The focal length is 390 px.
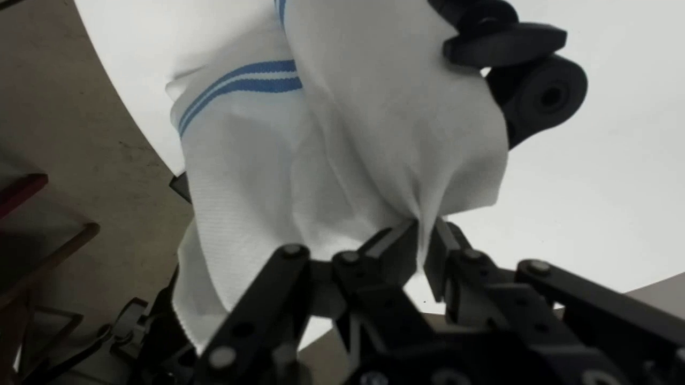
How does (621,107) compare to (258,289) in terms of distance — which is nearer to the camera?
(258,289)

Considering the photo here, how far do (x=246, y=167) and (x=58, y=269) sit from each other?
1.69 metres

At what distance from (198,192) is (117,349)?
1786 mm

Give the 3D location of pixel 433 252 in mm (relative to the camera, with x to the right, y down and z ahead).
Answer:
(33, 22, 145)

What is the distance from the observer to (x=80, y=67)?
110.4 cm

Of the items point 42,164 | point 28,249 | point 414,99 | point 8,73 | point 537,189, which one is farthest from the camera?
point 28,249

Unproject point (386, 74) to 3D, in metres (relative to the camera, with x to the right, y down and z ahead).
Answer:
(0.016, -0.046, 0.152)

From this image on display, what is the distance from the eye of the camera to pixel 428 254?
0.13m

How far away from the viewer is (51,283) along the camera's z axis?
5.072 ft

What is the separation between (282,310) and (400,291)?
3.1 cm

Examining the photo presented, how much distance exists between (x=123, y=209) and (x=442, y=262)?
58.01 inches

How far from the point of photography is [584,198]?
49.3cm

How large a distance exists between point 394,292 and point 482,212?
0.42 meters

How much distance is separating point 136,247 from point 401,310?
62.62 inches

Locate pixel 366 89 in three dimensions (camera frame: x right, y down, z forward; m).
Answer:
(0.009, -0.041, 0.155)

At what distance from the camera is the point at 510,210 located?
19.55 inches

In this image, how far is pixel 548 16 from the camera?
367 millimetres

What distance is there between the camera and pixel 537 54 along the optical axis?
0.13m

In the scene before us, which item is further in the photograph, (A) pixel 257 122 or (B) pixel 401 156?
(A) pixel 257 122

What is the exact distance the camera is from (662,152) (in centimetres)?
46.1

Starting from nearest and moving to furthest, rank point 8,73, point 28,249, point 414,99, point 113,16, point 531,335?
1. point 531,335
2. point 414,99
3. point 113,16
4. point 8,73
5. point 28,249

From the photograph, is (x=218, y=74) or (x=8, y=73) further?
(x=8, y=73)

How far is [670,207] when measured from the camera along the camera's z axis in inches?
20.08
